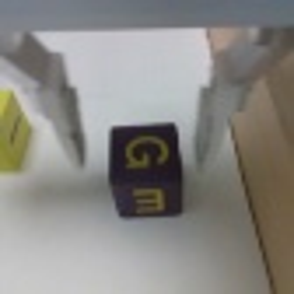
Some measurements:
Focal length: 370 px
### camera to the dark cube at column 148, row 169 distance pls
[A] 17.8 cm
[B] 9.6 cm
[A]

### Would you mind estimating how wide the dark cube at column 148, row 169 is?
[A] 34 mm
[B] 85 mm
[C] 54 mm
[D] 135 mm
[A]

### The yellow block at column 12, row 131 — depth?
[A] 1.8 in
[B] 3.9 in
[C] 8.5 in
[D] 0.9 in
[C]

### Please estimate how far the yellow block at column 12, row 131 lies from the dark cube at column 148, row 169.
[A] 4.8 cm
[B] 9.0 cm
[B]

